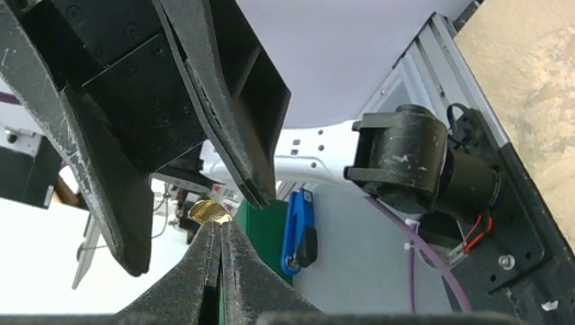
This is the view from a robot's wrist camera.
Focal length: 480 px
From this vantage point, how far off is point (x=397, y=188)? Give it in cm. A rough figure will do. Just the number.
43
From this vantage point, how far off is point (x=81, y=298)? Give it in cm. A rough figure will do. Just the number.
278
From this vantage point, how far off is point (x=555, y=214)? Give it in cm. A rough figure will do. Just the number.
44
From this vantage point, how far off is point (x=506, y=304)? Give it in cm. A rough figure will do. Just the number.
44
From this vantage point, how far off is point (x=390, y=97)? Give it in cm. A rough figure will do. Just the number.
74
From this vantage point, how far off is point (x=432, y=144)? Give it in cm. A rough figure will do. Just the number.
43
